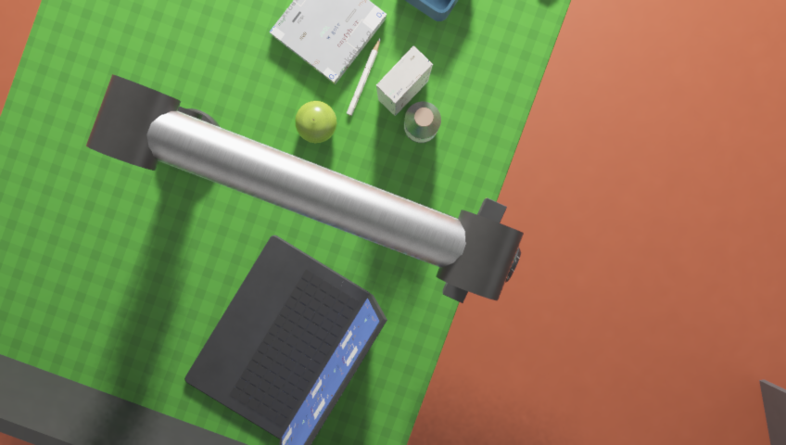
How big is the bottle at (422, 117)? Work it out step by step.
True size ≈ 6.6 cm
Edges: (422, 102), (422, 142)
Size in the image = 142 - 102 = 40 px
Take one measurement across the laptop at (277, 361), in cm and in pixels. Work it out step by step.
True size ≈ 30.6 cm
Edges: (244, 416), (333, 271)
Size in the image = sqrt((333 - 244)^2 + (416 - 271)^2) = 170 px
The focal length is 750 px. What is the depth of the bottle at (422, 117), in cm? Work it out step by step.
Distance = focal length * true size / size in the image = 750 * 6.6 / 40 = 123.8 cm
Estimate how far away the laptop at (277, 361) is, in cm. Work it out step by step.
Distance = focal length * true size / size in the image = 750 * 30.6 / 170 = 135.0 cm
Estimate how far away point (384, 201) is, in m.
0.886
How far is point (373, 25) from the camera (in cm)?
131.9
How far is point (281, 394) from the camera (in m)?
1.345
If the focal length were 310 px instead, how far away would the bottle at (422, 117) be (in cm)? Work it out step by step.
Distance = focal length * true size / size in the image = 310 * 6.6 / 40 = 51.1 cm
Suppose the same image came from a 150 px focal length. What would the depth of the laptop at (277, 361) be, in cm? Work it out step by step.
Distance = focal length * true size / size in the image = 150 * 30.6 / 170 = 27.0 cm
